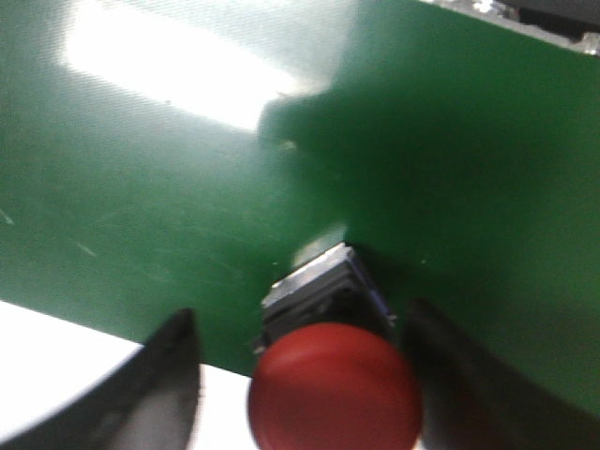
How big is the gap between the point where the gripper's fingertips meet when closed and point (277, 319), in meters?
0.022

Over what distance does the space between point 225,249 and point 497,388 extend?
0.379 feet

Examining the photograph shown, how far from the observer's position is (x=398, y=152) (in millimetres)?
163

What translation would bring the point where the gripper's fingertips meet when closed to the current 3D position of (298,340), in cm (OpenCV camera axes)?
(-0.2, -0.6, -2.4)

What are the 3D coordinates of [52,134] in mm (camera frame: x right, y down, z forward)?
(-91, -29, 168)

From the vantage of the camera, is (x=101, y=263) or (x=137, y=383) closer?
(x=137, y=383)

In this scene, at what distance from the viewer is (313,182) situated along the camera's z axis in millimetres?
166

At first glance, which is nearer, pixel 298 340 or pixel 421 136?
pixel 298 340

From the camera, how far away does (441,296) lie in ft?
0.562

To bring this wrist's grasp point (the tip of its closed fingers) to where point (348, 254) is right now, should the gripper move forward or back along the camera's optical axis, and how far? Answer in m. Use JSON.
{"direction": "forward", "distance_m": 0.036}

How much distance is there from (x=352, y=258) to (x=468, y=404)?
78 mm

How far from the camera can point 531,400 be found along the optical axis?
7.2 centimetres

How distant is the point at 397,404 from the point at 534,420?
0.026m

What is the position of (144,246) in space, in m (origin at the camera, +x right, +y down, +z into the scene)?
(-0.060, 0.012, 0.174)

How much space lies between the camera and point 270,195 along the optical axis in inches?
6.60

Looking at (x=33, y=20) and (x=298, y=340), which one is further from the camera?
(x=33, y=20)

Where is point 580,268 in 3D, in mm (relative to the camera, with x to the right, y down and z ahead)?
(100, 19, 167)

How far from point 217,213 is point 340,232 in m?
0.046

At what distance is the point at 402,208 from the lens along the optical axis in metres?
0.166

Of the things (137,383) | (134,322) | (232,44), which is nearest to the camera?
(137,383)

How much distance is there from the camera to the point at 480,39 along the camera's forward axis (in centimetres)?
15.5

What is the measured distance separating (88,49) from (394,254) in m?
0.131

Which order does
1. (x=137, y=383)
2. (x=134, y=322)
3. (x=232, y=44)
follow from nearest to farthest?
(x=137, y=383)
(x=232, y=44)
(x=134, y=322)

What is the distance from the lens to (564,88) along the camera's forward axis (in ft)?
0.513

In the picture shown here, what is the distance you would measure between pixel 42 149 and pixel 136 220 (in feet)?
0.138

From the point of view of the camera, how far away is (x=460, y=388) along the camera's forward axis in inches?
3.08

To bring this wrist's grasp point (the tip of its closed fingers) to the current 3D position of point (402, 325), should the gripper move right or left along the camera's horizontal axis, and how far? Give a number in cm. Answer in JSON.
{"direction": "right", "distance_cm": 2.1}
